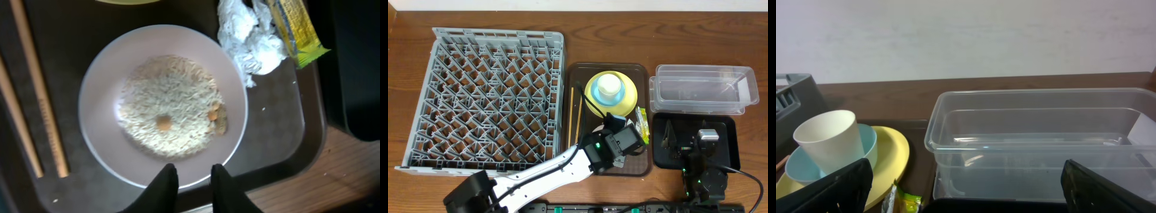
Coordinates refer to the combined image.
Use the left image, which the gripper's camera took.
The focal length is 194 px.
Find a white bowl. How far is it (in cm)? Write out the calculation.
Pixel: (97, 88)
Edge pixels: (78, 102), (247, 111)
Span in the image = sqrt((247 - 78)^2 + (111 - 102)^2) = 169 px
Real span ≈ 11.9 cm
Depth = focal length * real span / span in the image = 194 * 11.9 / 169 = 13.7 cm
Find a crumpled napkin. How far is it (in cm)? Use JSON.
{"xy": [249, 35], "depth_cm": 16.4}
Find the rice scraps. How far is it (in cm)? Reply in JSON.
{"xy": [169, 106], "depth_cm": 16.6}
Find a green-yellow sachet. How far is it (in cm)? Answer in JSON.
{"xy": [294, 29], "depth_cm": 14.8}
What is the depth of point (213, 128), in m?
0.167
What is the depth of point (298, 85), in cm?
19.5
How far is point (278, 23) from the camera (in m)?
0.159
